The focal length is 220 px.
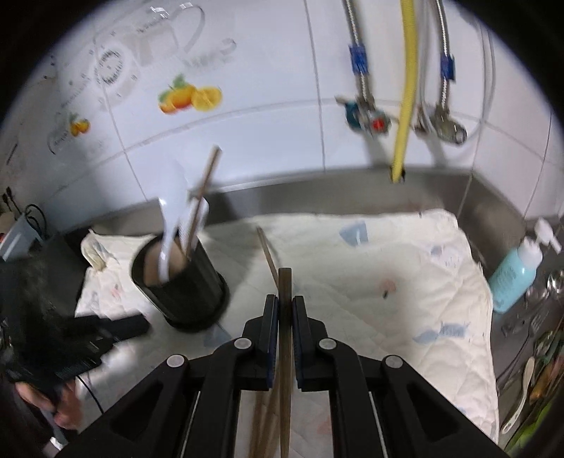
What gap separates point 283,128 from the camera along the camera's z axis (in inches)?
11.11

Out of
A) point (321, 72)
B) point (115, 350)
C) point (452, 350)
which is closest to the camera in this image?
point (452, 350)

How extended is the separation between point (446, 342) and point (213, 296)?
1.046 ft

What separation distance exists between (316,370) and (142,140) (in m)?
0.385

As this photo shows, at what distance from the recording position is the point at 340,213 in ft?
1.164

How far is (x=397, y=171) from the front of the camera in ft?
0.987

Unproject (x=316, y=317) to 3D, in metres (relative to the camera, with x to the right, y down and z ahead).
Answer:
(0.044, 0.097, 0.267)

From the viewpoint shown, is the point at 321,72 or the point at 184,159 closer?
the point at 321,72

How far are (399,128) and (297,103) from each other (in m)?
0.158

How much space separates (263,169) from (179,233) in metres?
0.161

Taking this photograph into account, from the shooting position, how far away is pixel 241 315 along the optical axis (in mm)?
285

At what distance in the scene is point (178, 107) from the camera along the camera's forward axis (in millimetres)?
246

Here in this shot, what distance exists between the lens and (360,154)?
0.308m

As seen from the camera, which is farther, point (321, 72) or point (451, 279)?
point (451, 279)

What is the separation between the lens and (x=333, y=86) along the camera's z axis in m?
0.235

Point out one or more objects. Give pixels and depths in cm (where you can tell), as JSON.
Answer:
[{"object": "blue soap bottle", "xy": [514, 278]}, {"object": "brown chopstick", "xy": [284, 282]}, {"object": "yellow hose", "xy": [408, 88], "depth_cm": 20.4}, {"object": "holder", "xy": [179, 282], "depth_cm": 21.6}]

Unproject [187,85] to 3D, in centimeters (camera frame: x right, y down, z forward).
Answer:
(-13.6, -22.4, 22.3)

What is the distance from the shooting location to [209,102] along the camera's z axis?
247mm
